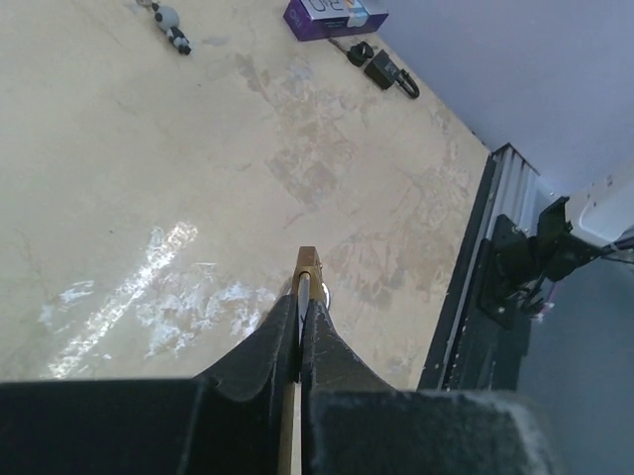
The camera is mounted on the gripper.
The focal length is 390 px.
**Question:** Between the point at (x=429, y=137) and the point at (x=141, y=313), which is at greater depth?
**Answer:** point at (x=429, y=137)

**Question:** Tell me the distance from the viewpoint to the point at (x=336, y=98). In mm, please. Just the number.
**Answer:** 557

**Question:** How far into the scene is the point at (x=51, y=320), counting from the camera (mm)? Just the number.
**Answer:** 294

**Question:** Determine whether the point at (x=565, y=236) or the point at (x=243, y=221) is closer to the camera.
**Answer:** point at (x=243, y=221)

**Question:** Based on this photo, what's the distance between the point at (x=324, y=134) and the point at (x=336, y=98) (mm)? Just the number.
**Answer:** 76

